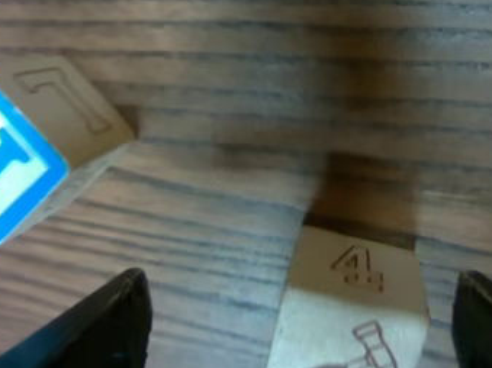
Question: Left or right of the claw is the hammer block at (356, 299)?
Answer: right

